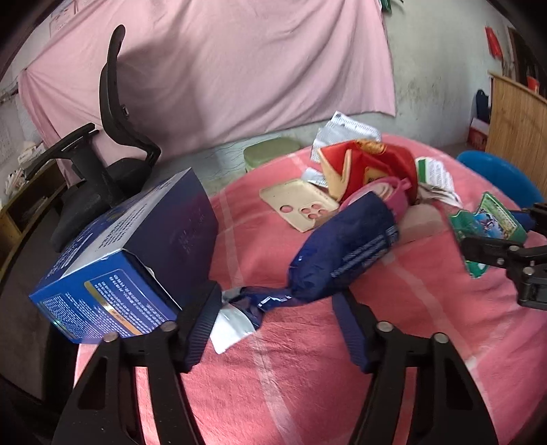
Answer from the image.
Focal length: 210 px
- Depth to the surface at column 231, row 71, please. Tell me briefly.
- Depth: 0.680 m.
- Check whether the distance from the camera to the surface at column 412, row 229 is below 0.27 m.
- Yes.
- Camera-wise, the surface at column 157, row 319 or the surface at column 204, row 235, which is closer? Tell me briefly.
- Closer: the surface at column 157, row 319
- Where along the depth axis is the surface at column 378, row 155, counting from the camera? Answer in a sentence.
- It's about 0.147 m away.
- How far from the surface at column 162, row 330 is the surface at column 231, row 71? Answer in a sentence.
- My estimate is 0.943 m.
- Please tell me the depth of the surface at column 162, row 330 as seen from the camera. Tell me briefly.
- About 0.068 m.
- Looking at this photo, what's the depth of the surface at column 173, row 120? Answer in a sentence.
- The depth is 0.743 m.
- What is the direct line distance between the surface at column 412, row 229 and the surface at column 204, row 235? Tell me briefly.
- Just about 0.173 m.
